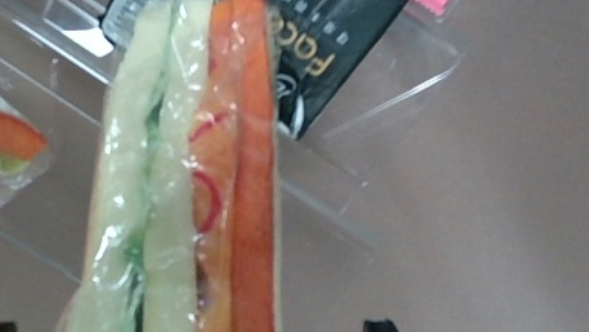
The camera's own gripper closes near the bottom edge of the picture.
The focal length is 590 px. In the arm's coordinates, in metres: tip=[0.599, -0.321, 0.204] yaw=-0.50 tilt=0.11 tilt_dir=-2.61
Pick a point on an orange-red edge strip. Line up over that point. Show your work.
Orange-red edge strip: pixel (255, 262)
Spot straight below the gripper: (196, 327)
Gap right in the picture ≈ 0.015 m
Gap up in the picture ≈ 0.020 m
Picture right, in the arm's axes = (cos(yaw), sin(yaw)) = (cos(-0.50), sin(-0.50)) = (0.878, -0.479)
Picture up, in the arm's axes = (-sin(yaw), cos(yaw)) = (0.479, 0.878)
Move = gap right × picture right + gap up × picture up = 0.015 × (0.878, -0.479) + 0.020 × (0.479, 0.878) = (0.023, 0.010) m
New position = tip + move = (0.599, -0.321) + (0.023, 0.010) = (0.622, -0.311) m
Length of the move = √(0.023² + 0.010²) = 0.025 m
Lined up before the move (within 0.02 m)? 0.025 ≥ 0.02, so no
